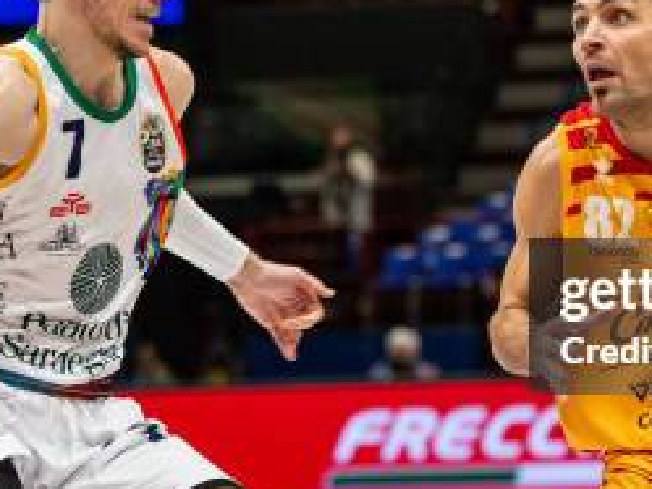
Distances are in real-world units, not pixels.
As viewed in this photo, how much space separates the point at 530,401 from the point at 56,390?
8765 mm

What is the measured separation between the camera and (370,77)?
731 inches

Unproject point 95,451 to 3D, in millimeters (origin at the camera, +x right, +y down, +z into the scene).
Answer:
(-477, 428, 4866)

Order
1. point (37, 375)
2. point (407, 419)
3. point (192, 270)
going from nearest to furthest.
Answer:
point (37, 375)
point (407, 419)
point (192, 270)

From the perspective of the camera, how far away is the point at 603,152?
16.8 feet

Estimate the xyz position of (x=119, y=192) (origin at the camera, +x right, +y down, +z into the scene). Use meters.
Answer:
(-0.44, -0.11, 4.94)

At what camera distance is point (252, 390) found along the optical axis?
13.9 metres

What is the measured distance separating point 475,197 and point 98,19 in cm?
1419

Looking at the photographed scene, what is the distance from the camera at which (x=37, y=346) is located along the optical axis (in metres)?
4.90

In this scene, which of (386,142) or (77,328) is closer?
(77,328)

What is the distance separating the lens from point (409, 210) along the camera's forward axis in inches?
731

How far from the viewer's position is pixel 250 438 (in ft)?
45.5

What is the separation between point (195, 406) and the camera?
45.7ft

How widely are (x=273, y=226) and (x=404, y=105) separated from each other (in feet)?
6.18

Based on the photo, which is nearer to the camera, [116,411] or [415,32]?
[116,411]

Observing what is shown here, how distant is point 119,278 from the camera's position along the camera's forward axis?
16.3ft

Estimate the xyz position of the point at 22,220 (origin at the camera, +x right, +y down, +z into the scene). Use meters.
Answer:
(-0.63, -0.05, 4.86)

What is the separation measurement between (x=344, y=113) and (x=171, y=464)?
14028mm

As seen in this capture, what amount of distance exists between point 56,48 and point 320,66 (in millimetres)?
13526

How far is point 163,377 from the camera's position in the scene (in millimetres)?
16484

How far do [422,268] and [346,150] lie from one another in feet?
4.30

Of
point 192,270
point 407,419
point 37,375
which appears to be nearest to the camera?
point 37,375

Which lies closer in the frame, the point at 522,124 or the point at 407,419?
the point at 407,419
